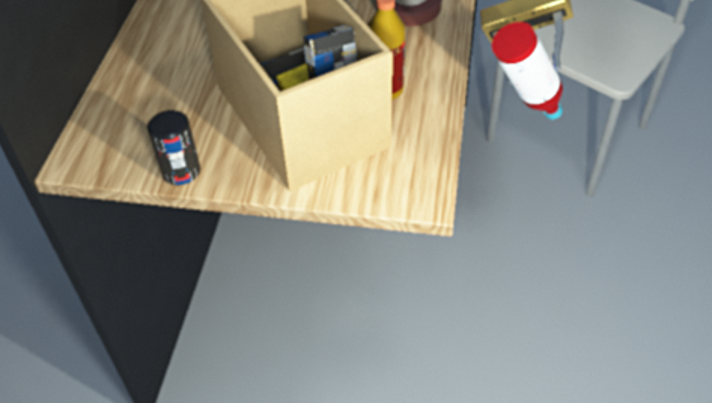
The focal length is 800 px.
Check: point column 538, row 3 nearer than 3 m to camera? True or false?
true
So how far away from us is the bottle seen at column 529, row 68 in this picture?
approximately 1.19 m
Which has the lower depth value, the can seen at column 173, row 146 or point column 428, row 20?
the can seen at column 173, row 146
